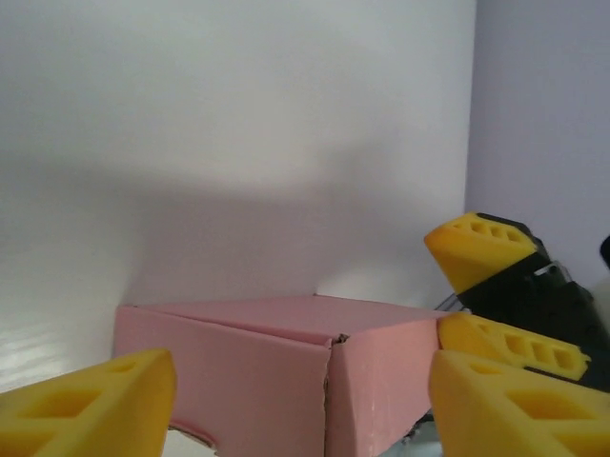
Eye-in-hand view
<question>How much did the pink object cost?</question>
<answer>Can't tell from the photo.</answer>
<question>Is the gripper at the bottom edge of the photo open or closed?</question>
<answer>The gripper is open, with its two yellow fingers spread apart.</answer>
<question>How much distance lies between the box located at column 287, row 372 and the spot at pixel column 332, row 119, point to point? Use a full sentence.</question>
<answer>In the real scene, the box located at column 287, row 372 and the spot at pixel column 332, row 119 are separated by 8.6 inches, point to point.</answer>
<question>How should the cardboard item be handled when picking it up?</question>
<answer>Grip it gently, since thin cardboard can crease or crush under too much pressure.</answer>
